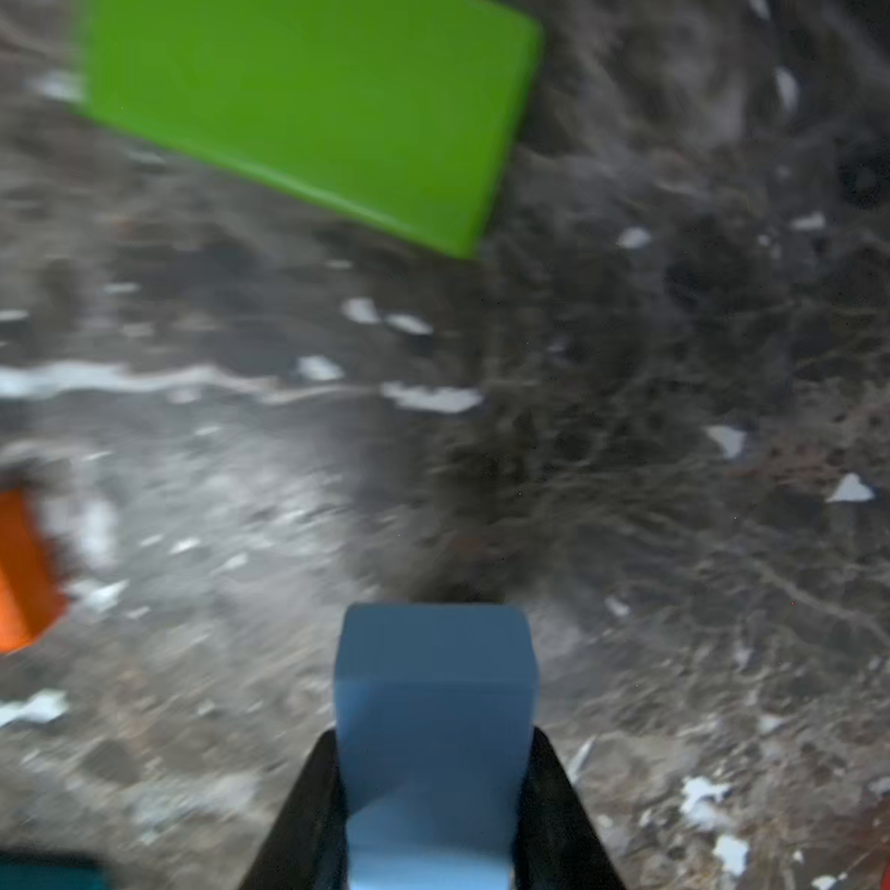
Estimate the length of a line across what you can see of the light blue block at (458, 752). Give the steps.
Real size ≈ 2.8 cm
Edge pixels: (338, 752), (529, 752)
Size in pixels = 529 − 338 = 191 px
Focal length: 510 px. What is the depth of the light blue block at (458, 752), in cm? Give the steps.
Distance = focal length × real size ÷ size in pixels = 510 × 2.8 ÷ 191 = 7.5 cm
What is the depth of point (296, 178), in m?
0.073
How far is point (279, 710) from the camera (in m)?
0.126
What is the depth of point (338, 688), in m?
0.072
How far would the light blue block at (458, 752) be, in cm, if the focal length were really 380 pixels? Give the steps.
Distance = focal length × real size ÷ size in pixels = 380 × 2.8 ÷ 191 = 5.6 cm
